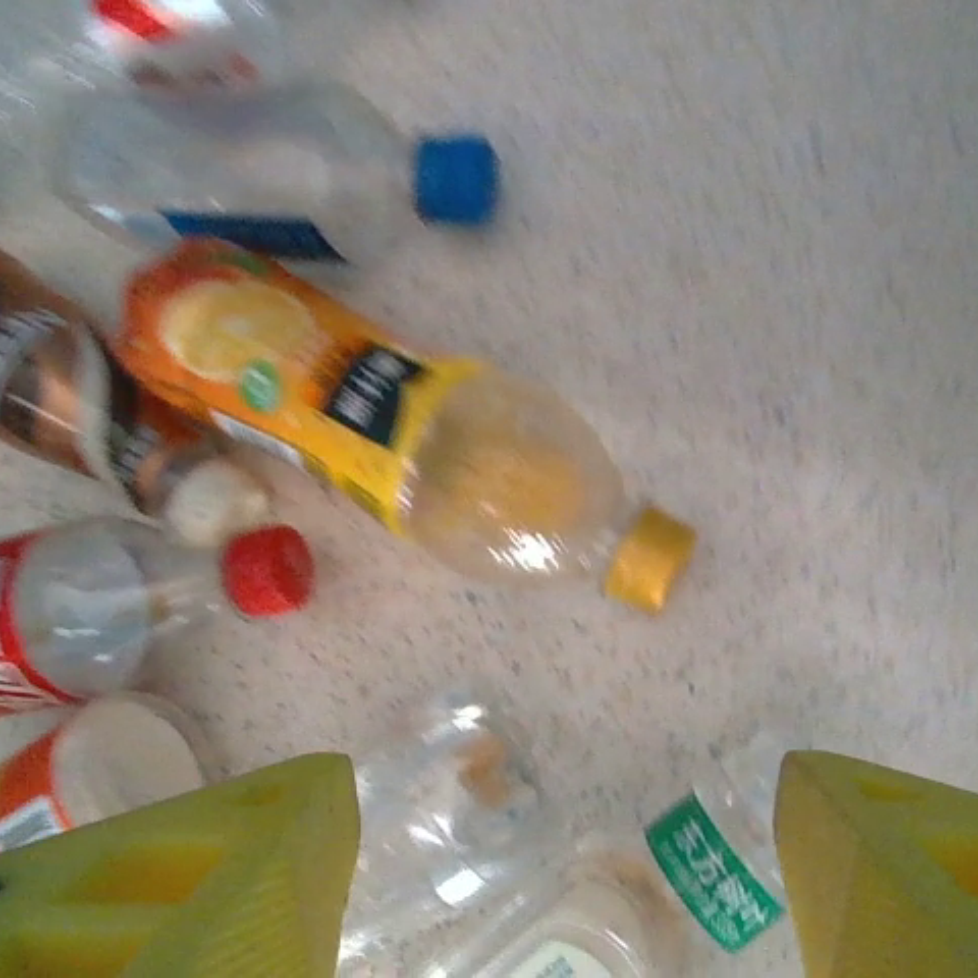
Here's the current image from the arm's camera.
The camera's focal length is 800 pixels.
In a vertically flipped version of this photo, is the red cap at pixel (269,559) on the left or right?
left
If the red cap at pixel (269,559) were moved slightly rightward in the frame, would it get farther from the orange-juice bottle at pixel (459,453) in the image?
no
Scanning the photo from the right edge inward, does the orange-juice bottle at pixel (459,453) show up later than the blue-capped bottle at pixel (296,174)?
no
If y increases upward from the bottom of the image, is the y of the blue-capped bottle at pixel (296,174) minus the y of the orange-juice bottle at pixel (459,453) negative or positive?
positive
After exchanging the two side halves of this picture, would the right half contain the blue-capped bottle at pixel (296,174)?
yes
